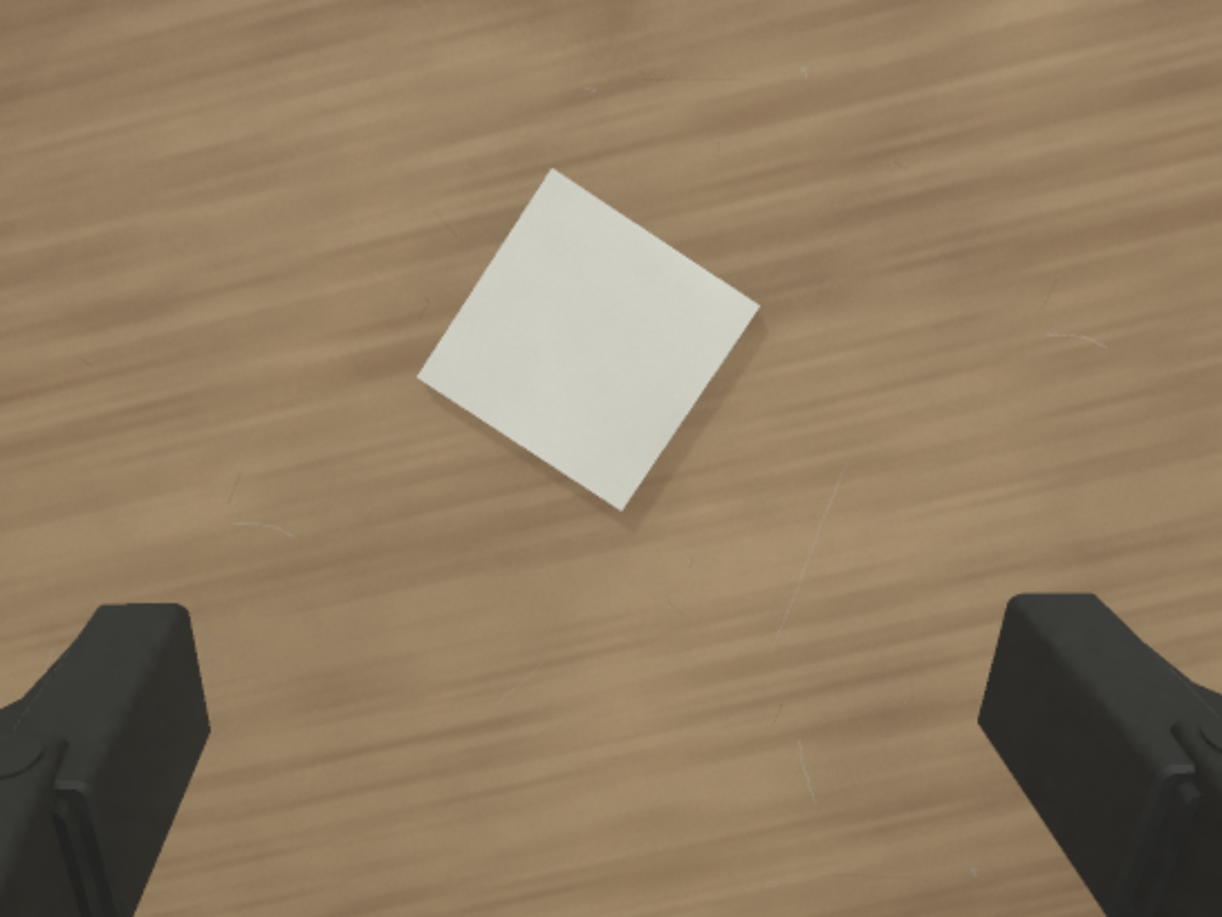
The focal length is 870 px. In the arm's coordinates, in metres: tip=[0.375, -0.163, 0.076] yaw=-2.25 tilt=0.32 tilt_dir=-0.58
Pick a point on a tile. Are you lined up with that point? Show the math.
Tile: at (588, 339)
Spot straight below the gripper: (568, 484)
Offset right in the picture ≈ 0.005 m
Offset up in the picture ≈ 0.036 m
Picture right, in the arm's axes = (cos(yaw), sin(yaw)) = (cos(-2.25), sin(-2.25)) = (-0.628, -0.778)
Picture up, in the arm's axes = (-sin(yaw), cos(yaw)) = (0.778, -0.628)
Move = offset right · picture right + offset up · picture up = 0.005 · (-0.628, -0.778) + 0.036 · (0.778, -0.628) = (0.025, -0.026) m
New position = tip + move = (0.375, -0.163) + (0.025, -0.026) = (0.400, -0.189) m
Distance to move = √(0.025² + (-0.026)²) = 0.036 m
Lined up (within 0.02 m)? 0.036 ≥ 0.02, so no
